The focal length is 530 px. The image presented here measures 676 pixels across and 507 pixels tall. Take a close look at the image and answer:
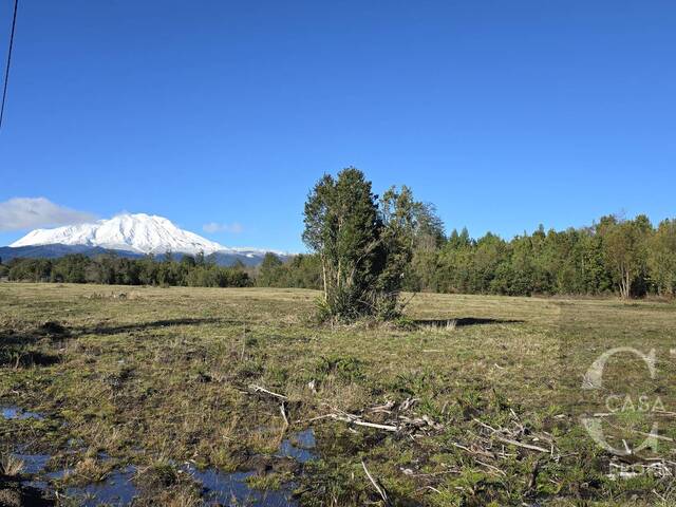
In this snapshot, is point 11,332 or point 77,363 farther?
point 11,332

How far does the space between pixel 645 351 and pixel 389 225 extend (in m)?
11.4

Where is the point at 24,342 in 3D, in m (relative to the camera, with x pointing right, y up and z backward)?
(-9.58, -2.73, -16.11)

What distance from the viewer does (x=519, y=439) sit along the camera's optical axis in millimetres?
7746

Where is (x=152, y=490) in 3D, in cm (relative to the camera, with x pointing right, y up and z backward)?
(-215, -275, -610)

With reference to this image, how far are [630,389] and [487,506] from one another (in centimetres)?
745

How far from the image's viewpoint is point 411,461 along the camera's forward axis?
23.6 feet

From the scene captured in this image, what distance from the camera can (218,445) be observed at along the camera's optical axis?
770 centimetres

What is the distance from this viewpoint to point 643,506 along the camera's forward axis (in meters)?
5.59

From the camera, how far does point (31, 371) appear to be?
1218cm

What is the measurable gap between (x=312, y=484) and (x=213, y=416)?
319cm

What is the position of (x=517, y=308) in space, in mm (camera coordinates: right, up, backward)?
(16730, -5182, -49219)

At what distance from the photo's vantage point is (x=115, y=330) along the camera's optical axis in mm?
20516

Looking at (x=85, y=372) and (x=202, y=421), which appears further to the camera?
(x=85, y=372)

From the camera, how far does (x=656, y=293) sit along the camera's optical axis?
250 ft

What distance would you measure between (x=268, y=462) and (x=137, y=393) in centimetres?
450

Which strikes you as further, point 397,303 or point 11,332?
point 397,303

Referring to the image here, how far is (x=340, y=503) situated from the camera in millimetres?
5961

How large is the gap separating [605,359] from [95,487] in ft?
47.1

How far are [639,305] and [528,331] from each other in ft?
130

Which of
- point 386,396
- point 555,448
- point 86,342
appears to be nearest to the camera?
point 555,448

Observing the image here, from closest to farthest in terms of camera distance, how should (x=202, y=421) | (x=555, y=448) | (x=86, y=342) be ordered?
(x=555, y=448), (x=202, y=421), (x=86, y=342)

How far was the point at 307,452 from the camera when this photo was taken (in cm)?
771
